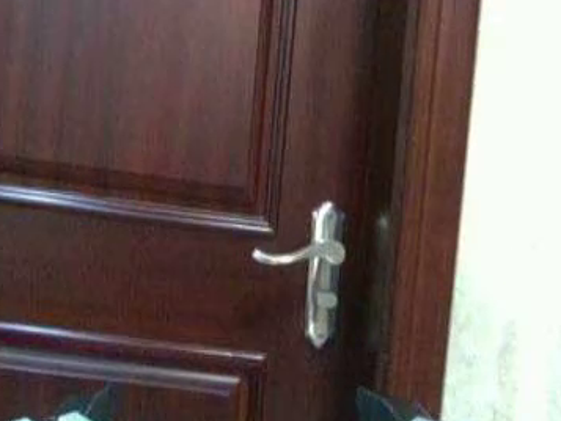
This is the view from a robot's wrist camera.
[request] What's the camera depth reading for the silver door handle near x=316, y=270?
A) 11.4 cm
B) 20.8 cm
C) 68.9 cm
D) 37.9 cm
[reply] C
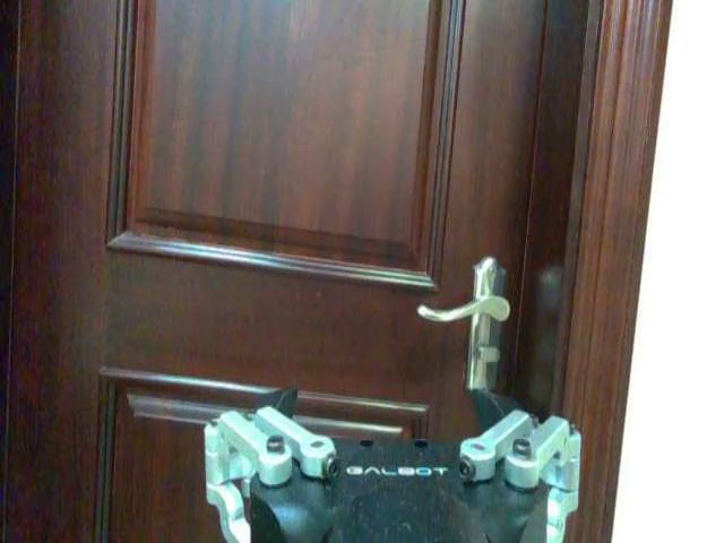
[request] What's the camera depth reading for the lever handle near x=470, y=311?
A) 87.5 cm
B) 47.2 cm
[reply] B
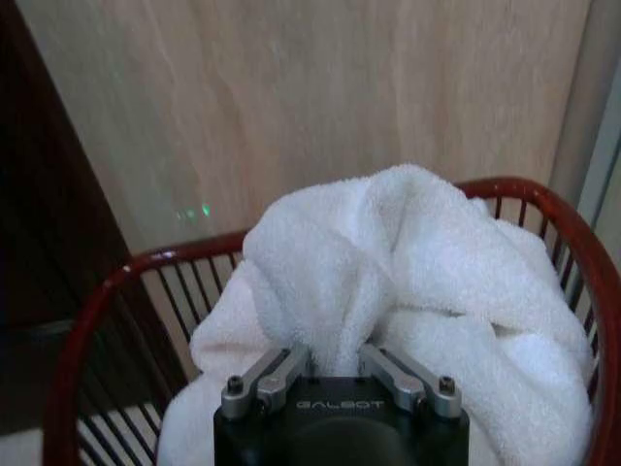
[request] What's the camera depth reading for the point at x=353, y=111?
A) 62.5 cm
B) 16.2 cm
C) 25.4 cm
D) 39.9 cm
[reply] D
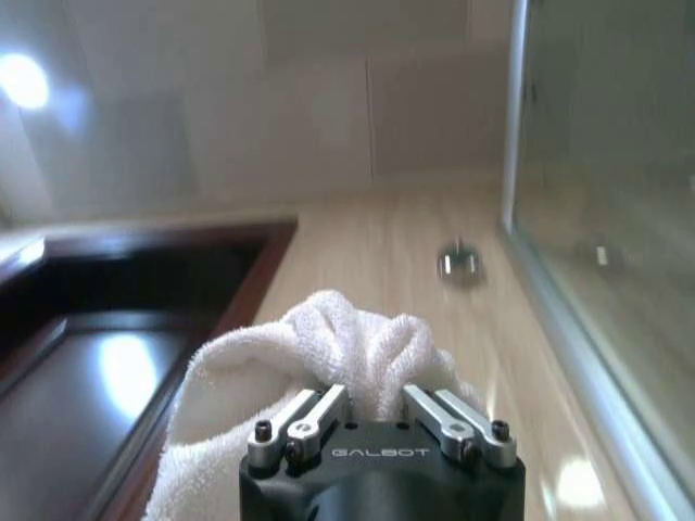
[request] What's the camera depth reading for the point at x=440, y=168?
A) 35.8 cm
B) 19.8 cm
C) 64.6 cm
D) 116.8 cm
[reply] D
